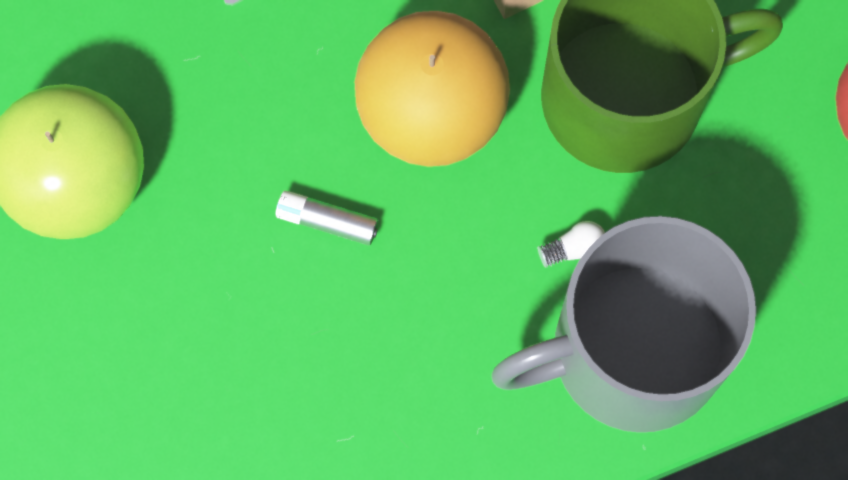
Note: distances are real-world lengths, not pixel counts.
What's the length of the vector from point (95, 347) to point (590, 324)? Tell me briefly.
Estimated: 247 mm.

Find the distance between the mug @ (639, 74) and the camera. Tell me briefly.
Around 980 mm.

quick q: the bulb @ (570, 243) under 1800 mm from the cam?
yes

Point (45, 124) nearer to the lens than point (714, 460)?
yes

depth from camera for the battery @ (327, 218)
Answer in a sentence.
It's 950 mm away.

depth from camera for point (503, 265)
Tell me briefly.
958 mm or so.

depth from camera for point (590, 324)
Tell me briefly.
Close to 946 mm.

